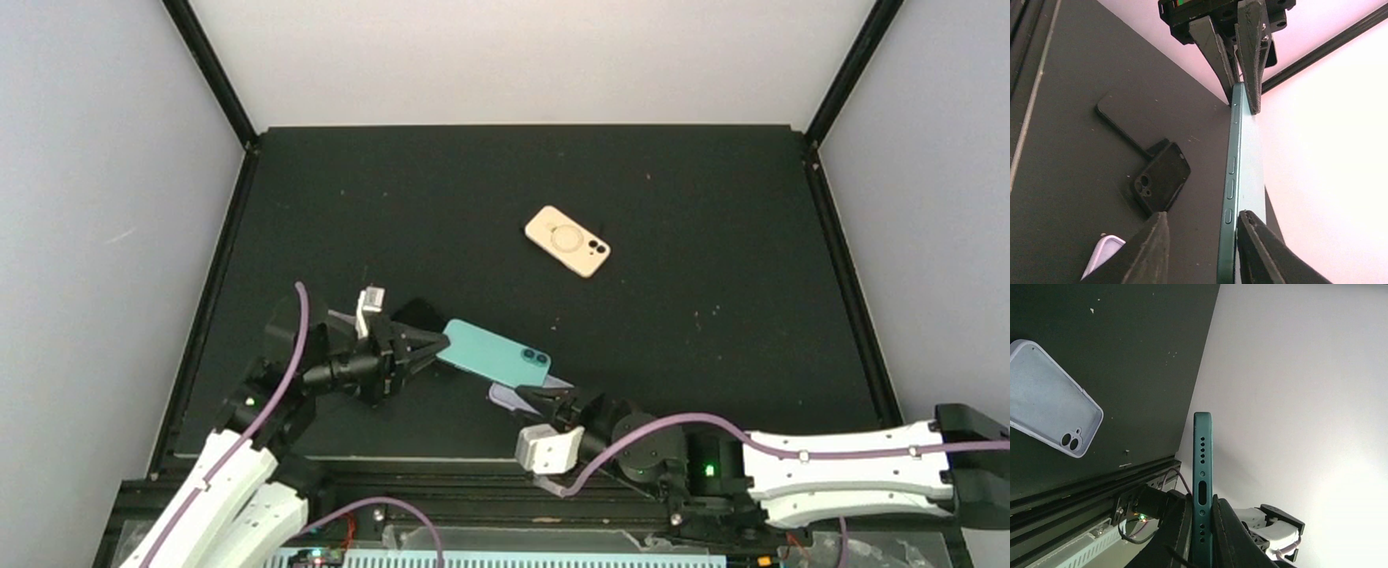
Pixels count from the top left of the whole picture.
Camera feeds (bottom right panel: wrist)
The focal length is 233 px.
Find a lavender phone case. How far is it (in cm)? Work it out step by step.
Pixel: (1048, 405)
Edge pixels: (1029, 435), (1063, 369)
Size in pixels = √((1063 - 1029)² + (435 - 369)²) = 74 px
Actual size ≈ 7.8 cm
Distance from the camera = focal length × actual size / size in pixels = 233 × 7.8 / 74 = 24.6 cm
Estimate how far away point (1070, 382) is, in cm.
27.2
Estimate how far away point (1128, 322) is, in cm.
35.1
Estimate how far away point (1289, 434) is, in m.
0.761
